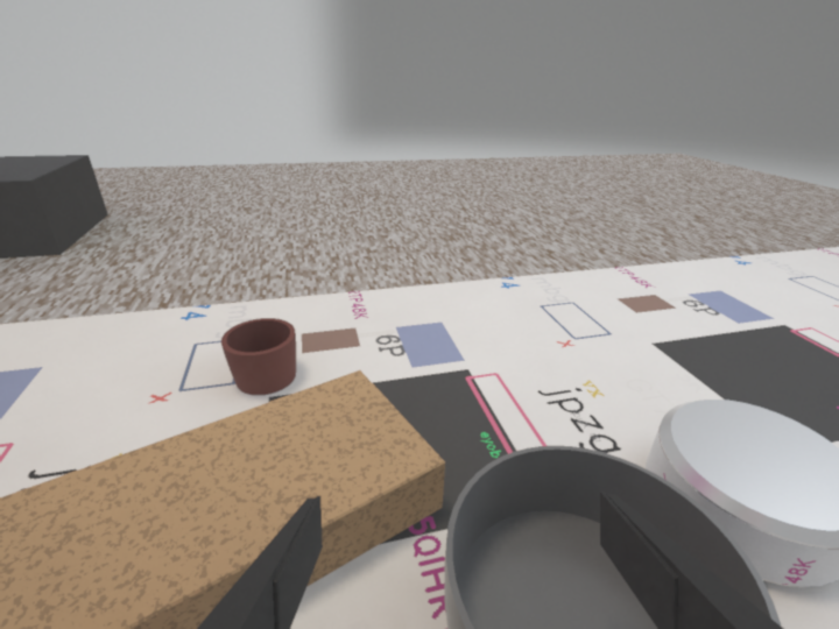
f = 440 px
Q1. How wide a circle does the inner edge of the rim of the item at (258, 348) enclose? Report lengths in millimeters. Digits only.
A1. 39

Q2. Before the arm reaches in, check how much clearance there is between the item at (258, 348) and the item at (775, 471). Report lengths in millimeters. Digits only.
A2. 214

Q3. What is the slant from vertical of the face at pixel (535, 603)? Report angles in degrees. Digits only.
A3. 90

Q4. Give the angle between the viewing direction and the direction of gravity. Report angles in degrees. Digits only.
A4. 61

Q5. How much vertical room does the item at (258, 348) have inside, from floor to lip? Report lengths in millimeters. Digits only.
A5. 31

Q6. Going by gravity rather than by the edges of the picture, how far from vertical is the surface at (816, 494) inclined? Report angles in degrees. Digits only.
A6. 90

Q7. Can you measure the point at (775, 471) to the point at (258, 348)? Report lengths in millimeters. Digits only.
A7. 296

